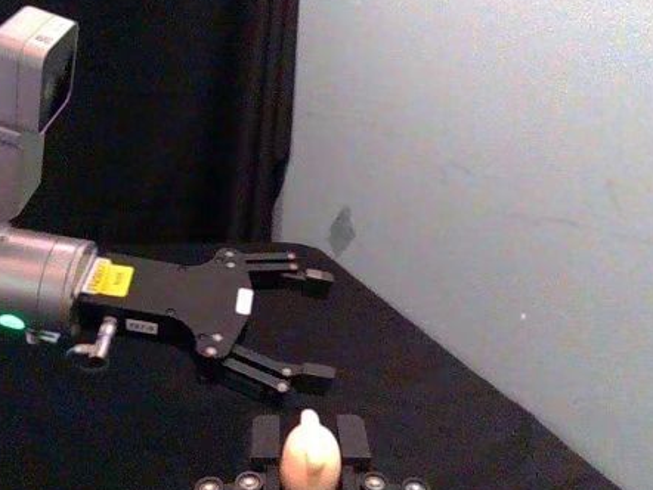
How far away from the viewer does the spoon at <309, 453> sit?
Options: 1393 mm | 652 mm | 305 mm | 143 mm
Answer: 143 mm
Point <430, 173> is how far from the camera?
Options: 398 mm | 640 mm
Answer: 640 mm
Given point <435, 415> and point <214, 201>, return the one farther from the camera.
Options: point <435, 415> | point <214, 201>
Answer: point <214, 201>
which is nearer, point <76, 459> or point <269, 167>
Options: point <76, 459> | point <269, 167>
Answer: point <76, 459>
